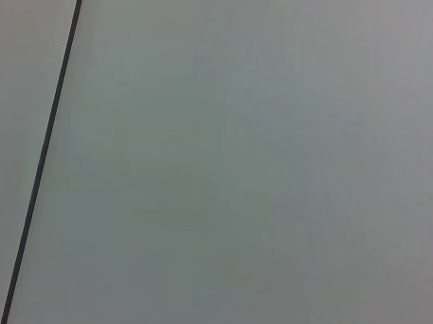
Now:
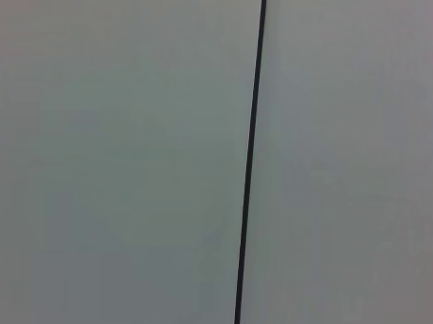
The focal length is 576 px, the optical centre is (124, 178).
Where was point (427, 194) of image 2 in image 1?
[194, 205]
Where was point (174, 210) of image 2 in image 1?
out of view
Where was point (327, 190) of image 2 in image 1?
[109, 192]
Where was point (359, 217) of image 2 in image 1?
[133, 220]
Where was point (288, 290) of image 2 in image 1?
[59, 284]
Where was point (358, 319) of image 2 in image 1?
[120, 316]
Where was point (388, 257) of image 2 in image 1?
[154, 259]
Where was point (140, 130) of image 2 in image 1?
out of view
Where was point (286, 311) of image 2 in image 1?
[54, 304]
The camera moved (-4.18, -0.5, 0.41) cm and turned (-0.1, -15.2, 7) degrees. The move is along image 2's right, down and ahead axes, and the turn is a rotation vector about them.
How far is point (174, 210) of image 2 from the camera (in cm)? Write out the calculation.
Match in image 1: out of view, so can't triangulate
Depth ≈ 40.5 cm
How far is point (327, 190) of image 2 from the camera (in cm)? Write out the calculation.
Match in image 1: (109, 192)
Lens distortion: small
With the camera's turn undone = (109, 192) rotated by (0.1, 15.2, -7) degrees = (266, 184)
Parallax in x = 266 - 327 = -61 px
Pixels from centre = 266 - 124 = 142 px
Depth = (focal length · move right - pixels from centre · move ahead) / parallax = (576 · (-4.18) - 142 · 0.41) / (-61) = (-2407.68 - 58.22) / (-61) = -2465.9 / (-61) = 40.4 cm
